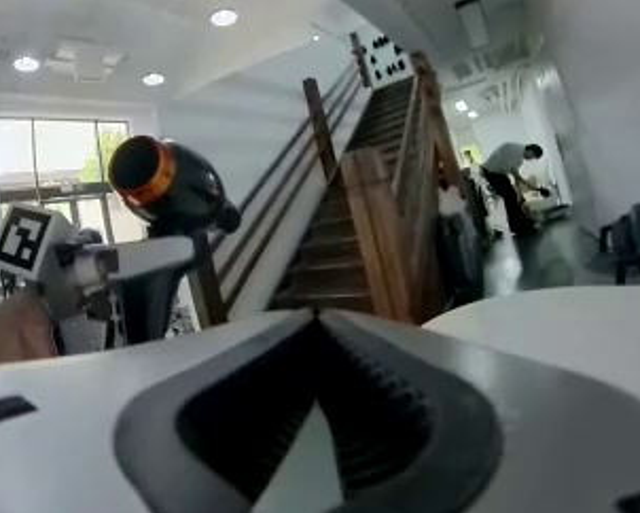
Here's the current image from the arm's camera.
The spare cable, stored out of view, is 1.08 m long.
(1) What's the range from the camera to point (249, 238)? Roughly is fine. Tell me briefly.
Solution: Around 2.7 metres.
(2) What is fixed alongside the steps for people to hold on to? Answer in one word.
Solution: Railing
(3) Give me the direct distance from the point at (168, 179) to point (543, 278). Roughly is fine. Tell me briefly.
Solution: It comes to 3.2 metres.
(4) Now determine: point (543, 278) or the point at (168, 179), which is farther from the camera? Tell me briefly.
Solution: Point (543, 278) is further.
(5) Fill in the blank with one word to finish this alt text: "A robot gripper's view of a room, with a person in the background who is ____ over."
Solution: bending
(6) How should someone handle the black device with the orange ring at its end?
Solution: Hold it firmly and don't drop it.
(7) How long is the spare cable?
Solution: 1.08 m
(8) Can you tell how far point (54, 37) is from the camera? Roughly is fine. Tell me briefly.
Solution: 4.0 metres, roughly.
